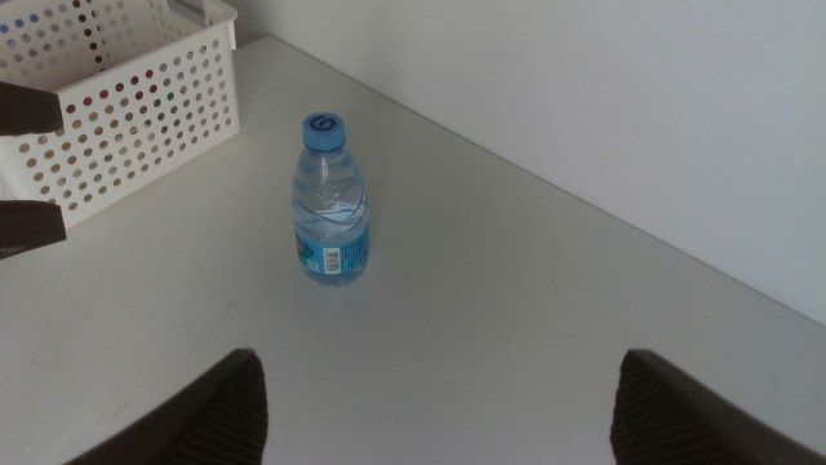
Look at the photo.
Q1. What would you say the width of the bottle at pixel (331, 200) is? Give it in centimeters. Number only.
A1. 6.2

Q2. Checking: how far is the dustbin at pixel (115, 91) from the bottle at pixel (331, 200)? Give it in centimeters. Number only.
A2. 22.4

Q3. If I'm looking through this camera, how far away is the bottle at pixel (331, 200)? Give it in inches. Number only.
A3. 18.2

